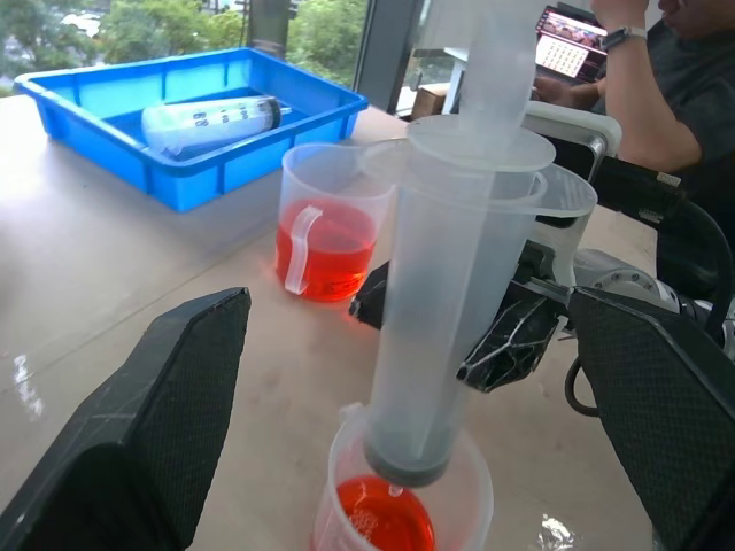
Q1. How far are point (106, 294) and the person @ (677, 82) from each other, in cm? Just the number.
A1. 91

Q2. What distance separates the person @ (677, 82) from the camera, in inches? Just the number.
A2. 30

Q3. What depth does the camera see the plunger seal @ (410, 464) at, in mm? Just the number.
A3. 187

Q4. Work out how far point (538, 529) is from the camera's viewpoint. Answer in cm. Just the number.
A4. 24

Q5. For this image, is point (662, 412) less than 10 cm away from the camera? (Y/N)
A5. Y

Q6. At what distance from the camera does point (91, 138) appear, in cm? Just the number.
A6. 42

